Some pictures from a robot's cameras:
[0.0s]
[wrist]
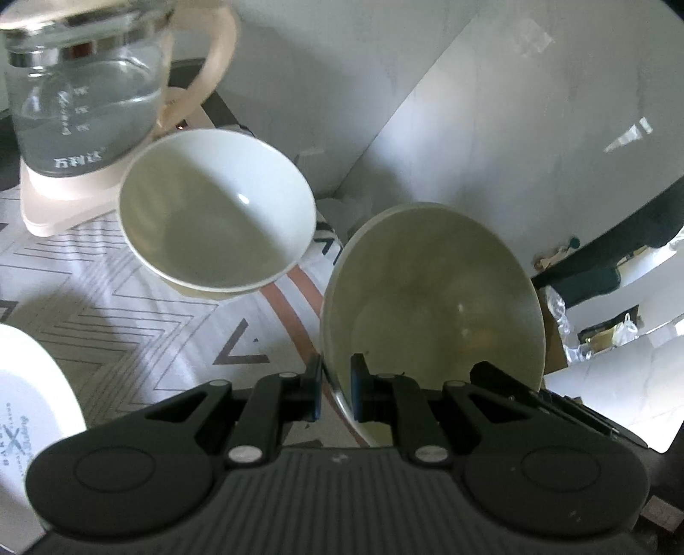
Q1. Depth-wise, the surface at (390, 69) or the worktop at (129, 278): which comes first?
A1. The worktop at (129, 278).

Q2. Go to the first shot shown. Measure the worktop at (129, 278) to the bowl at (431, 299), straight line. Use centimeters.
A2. Approximately 24 centimetres.

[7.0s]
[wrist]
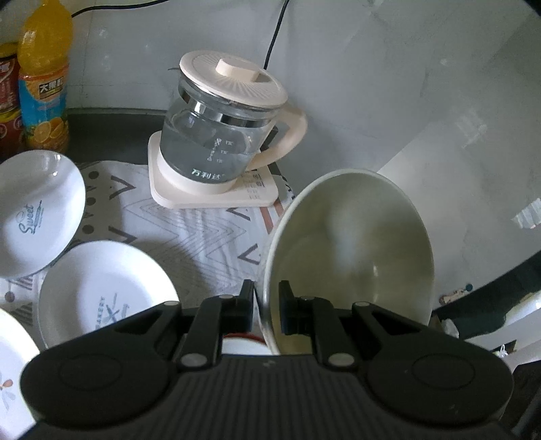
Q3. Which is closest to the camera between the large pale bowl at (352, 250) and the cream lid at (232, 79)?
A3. The large pale bowl.

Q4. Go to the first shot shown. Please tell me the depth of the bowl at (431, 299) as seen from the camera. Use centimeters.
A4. Approximately 22 centimetres.

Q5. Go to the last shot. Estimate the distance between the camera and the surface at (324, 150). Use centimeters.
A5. Approximately 69 centimetres.

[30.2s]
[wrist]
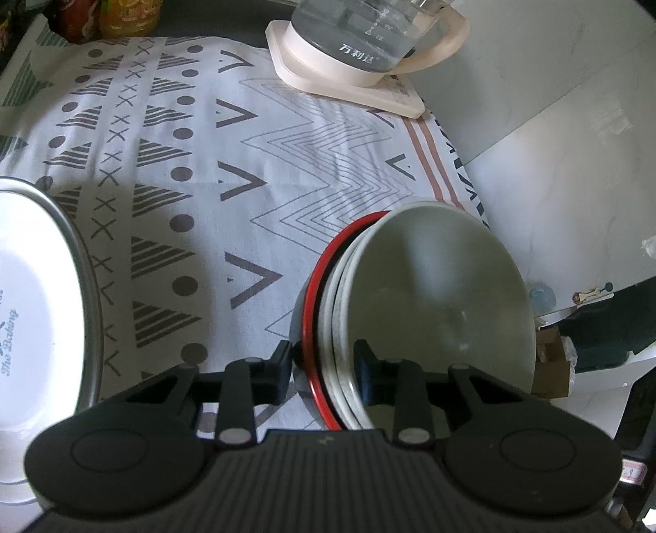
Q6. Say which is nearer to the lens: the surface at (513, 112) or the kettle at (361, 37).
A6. The kettle at (361, 37).

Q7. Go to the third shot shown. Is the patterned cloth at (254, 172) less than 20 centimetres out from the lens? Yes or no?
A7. No.

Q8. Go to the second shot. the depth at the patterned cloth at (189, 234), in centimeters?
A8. Approximately 35 centimetres.

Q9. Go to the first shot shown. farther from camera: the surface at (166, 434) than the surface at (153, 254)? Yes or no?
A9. No.

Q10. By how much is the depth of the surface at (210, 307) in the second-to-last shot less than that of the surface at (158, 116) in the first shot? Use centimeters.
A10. 14 centimetres.

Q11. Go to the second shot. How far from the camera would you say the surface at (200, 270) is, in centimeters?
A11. Approximately 33 centimetres.

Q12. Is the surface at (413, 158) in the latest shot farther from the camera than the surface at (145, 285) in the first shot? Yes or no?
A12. Yes.

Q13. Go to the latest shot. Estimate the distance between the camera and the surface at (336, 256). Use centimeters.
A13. Approximately 16 centimetres.

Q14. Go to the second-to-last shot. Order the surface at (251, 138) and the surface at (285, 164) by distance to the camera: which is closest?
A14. The surface at (251, 138).

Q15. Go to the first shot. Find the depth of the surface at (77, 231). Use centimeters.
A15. Approximately 21 centimetres.

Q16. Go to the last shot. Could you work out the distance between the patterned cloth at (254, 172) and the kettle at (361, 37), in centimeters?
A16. Approximately 19 centimetres.

